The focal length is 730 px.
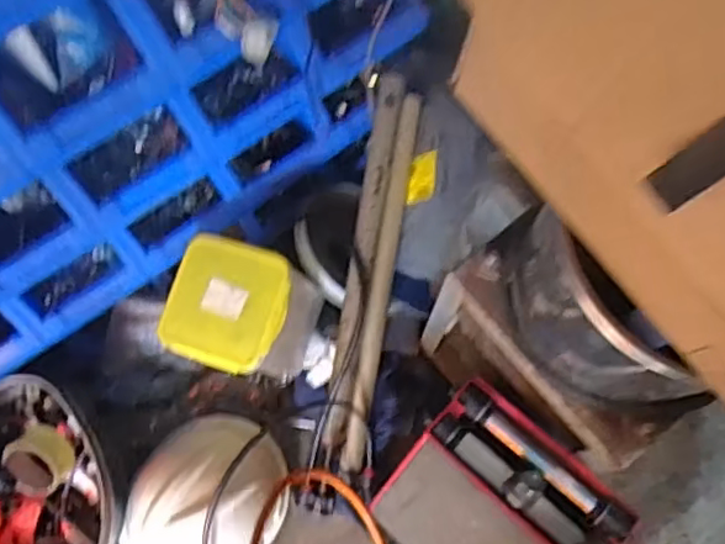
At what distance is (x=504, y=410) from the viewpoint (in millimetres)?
794

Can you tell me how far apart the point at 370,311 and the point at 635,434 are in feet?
1.48

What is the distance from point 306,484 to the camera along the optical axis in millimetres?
1080

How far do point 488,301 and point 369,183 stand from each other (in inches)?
13.67

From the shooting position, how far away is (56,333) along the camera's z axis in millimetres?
969

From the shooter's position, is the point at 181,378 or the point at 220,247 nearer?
the point at 220,247

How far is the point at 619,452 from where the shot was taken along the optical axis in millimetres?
679

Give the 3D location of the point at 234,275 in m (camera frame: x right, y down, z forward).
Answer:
(-0.161, 0.005, 0.922)

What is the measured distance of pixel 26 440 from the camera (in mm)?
988

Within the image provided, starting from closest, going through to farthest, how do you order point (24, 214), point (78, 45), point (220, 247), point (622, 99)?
1. point (622, 99)
2. point (78, 45)
3. point (24, 214)
4. point (220, 247)

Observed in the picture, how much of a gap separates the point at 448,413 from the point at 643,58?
54.3 centimetres

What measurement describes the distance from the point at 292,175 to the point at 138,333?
326mm

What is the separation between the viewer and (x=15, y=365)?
0.96 meters

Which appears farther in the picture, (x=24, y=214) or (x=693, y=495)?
(x=693, y=495)

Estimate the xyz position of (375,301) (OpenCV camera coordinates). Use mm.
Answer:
(19, 43, 1039)

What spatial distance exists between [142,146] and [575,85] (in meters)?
0.66

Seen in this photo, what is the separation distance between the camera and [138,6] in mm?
643

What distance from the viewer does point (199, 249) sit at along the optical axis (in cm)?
94.0

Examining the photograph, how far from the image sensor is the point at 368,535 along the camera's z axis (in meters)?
1.06

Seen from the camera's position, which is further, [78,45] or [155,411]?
[155,411]

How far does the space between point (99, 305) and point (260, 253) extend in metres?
0.25

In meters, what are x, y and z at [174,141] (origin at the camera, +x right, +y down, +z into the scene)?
(-0.222, -0.154, 0.863)

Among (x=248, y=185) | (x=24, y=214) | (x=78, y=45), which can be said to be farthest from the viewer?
(x=248, y=185)
